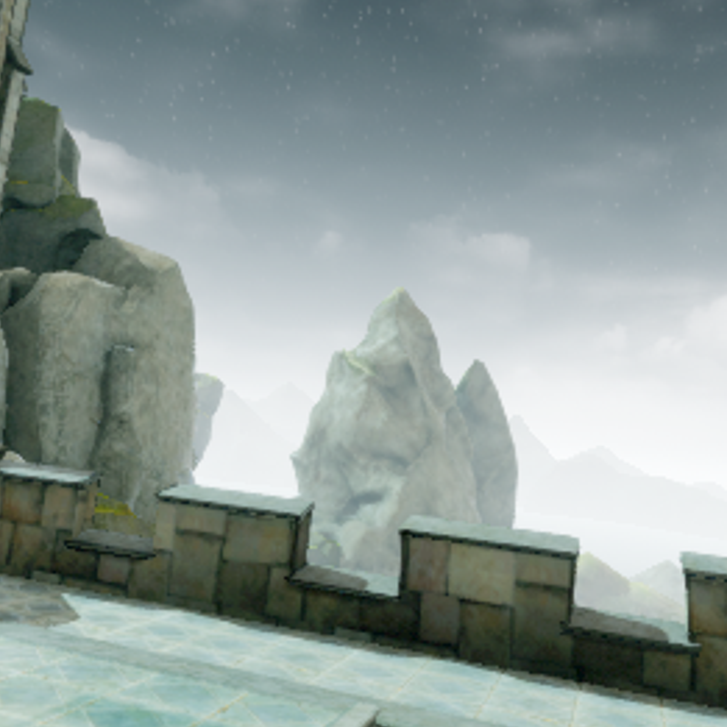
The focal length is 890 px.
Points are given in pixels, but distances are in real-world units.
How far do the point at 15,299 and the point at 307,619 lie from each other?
792 inches

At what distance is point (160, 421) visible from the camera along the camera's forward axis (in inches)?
1249

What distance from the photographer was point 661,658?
11763 millimetres

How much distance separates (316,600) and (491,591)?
2.44 m

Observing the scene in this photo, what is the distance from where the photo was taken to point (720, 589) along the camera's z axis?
459 inches

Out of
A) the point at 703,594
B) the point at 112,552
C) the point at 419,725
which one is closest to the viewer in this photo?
the point at 419,725

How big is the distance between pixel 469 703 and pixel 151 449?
22397 mm

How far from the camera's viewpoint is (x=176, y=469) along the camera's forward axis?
32.6 metres

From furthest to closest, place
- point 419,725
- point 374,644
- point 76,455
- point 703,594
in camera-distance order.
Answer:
1. point 76,455
2. point 374,644
3. point 703,594
4. point 419,725

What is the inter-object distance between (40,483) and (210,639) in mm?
4425

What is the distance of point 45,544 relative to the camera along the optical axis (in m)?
14.2

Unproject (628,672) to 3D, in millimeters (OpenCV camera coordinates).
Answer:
(3182, 3684, 11850)

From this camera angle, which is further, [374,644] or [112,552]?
[112,552]

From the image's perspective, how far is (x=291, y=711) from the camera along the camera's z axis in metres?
8.74

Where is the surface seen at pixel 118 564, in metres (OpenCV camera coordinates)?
(-3.78, 2.96, 13.83)

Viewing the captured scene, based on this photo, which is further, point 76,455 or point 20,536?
point 76,455

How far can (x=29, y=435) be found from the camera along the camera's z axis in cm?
2766

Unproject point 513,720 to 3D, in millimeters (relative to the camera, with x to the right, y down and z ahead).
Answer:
(1492, 3576, 9913)

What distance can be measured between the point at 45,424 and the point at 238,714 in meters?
21.2

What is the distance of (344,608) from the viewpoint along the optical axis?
12852mm

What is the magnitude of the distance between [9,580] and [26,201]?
23.8 meters

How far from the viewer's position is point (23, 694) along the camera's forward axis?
8.18m

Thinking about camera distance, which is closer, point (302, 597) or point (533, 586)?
point (533, 586)
